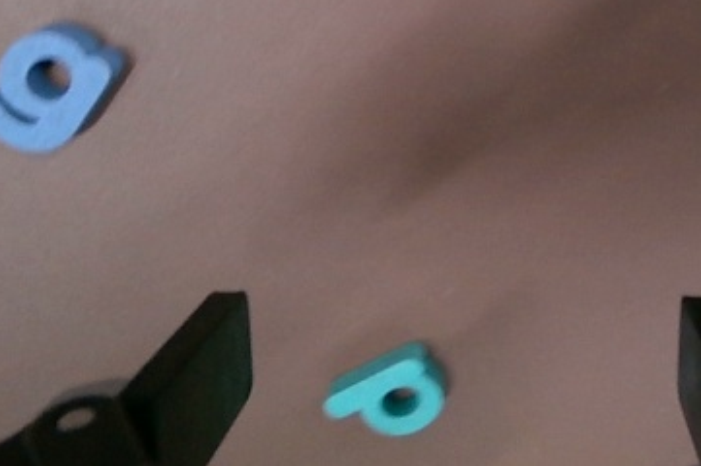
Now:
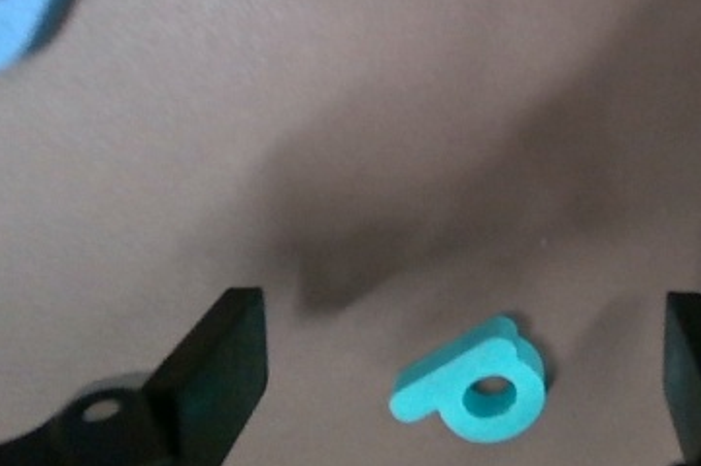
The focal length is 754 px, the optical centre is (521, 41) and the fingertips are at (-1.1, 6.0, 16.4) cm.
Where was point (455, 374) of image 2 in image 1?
[375, 385]
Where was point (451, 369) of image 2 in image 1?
[372, 382]
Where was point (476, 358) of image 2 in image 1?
[392, 374]
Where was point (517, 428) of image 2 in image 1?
[420, 424]
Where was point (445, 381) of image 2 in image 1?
[367, 390]
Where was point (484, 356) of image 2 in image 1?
[398, 372]
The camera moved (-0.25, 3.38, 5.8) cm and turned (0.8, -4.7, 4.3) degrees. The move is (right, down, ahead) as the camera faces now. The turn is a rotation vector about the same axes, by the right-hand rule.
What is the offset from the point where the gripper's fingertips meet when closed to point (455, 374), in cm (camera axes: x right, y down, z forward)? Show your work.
In image 1: (375, 385)
Lens distortion: small
Without the rotation = (375, 385) rotated by (-0.8, 4.7, -4.3) degrees = (464, 402)
Disparity in y = 402 - 374 = 28 px
Pixels from centre = 402 - 41 = 361 px
Depth = (focal length * move down - pixels from centre * move ahead) / disparity = (754 * 3.38 - 361 * 5.8) / 28 = (2548.52 - 2093.8) / 28 = 454.72 / 28 = 16.2 cm
Right of the camera = (x - centre x) * depth / focal length = (455 - 521) * 16.2 / 754 = -1.4 cm
Down from the camera = (y - centre y) * depth / focal length = (374 - 41) * 16.2 / 754 = 7.2 cm
Offset = (right, down, depth) - fingertips = (-1.4, 7.2, 16.2) - (-1.1, 6.0, 16.4) = (-0.3, 1.2, -0.2) cm
Between the fingers? maybe
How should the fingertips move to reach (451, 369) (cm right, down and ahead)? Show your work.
In image 1: (372, 382)
Lens distortion: small
Without the rotation = (372, 382) rotated by (-0.8, 4.7, -4.3) degrees = (461, 399)
Disparity in y = 399 - 369 = 30 px
Pixels from centre = 399 - 41 = 358 px
Depth = (focal length * move down - pixels from centre * move ahead) / disparity = (754 * 3.38 - 358 * 5.8) / 30 = (2548.52 - 2076.4) / 30 = 472.12 / 30 = 15.7 cm
Right of the camera = (x - centre x) * depth / focal length = (451 - 521) * 15.7 / 754 = -1.5 cm
Down from the camera = (y - centre y) * depth / focal length = (369 - 41) * 15.7 / 754 = 6.8 cm
Offset = (right, down, depth) - fingertips = (-1.5, 6.8, 15.7) - (-1.1, 6.0, 16.4) = (-0.4, 0.8, -0.7) cm
Between the fingers? yes
